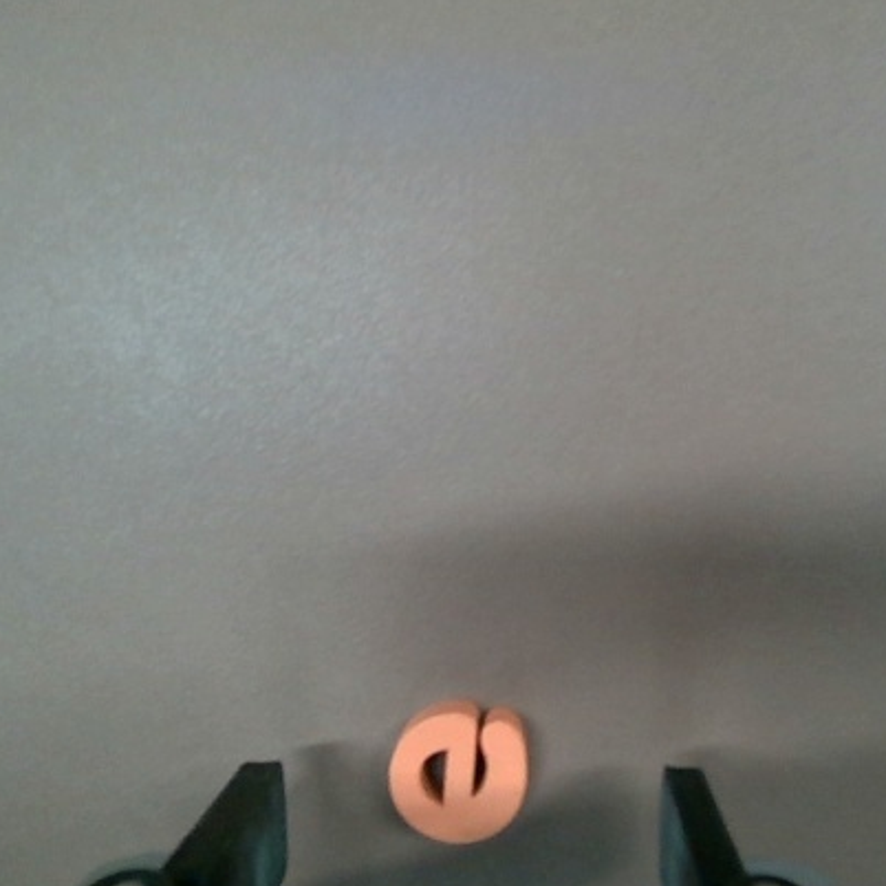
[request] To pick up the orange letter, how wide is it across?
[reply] 2.7 centimeters
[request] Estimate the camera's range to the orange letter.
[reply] 16.1 centimeters
